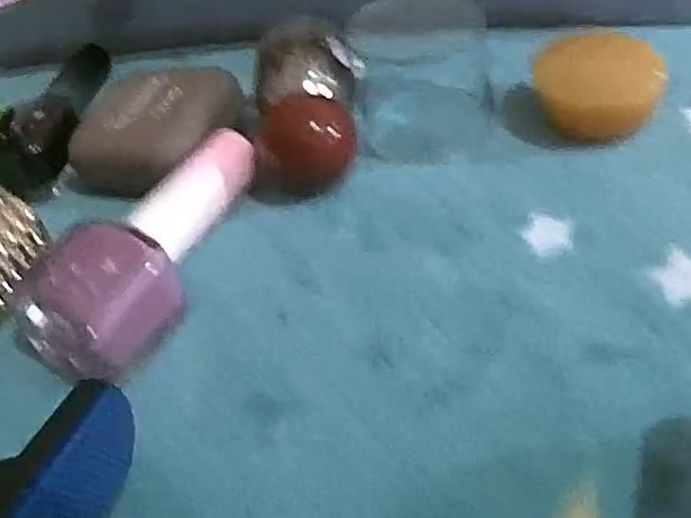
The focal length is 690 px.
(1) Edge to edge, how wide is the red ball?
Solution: 0.026 metres
